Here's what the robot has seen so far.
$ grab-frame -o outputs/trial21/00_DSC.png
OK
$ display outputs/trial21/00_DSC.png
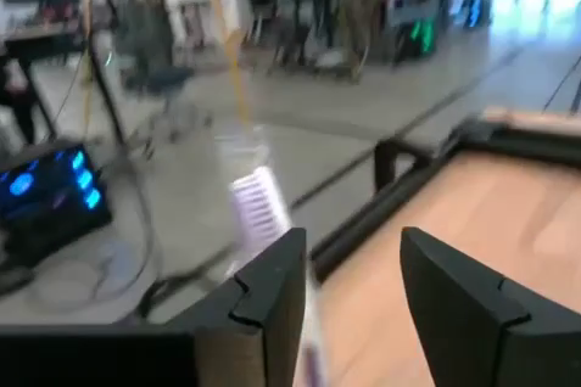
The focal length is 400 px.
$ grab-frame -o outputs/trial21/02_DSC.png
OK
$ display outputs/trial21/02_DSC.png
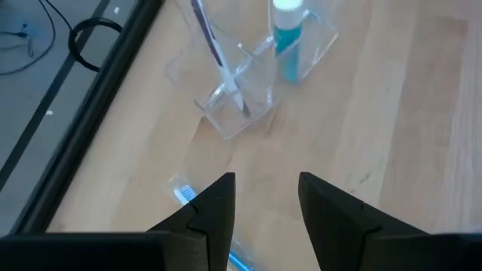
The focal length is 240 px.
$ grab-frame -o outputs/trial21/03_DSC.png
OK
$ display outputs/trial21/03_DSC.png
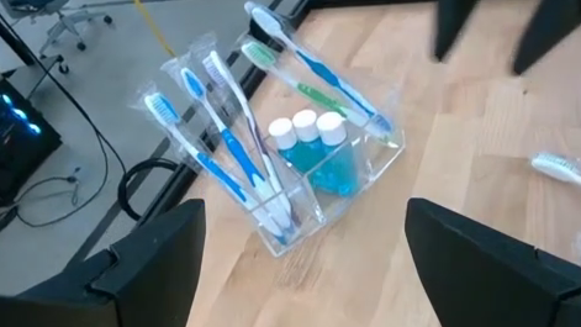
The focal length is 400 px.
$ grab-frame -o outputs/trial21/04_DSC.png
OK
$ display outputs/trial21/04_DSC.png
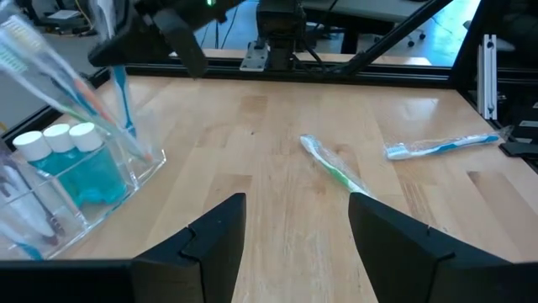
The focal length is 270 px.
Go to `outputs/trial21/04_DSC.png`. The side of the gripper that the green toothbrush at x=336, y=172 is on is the right.
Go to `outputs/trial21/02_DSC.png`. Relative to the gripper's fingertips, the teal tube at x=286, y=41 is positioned 2.4 cm right, 6.2 cm up and 11.3 cm forward.
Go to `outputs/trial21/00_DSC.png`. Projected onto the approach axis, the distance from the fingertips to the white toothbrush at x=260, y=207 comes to 1.9 cm.
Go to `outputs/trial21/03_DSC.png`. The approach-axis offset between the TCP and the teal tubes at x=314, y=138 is 24.5 cm.
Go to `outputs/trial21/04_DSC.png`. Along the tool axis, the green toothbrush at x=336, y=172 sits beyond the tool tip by 22.5 cm.
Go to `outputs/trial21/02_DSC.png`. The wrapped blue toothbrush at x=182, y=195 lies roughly 14.0 cm from the fingertips.
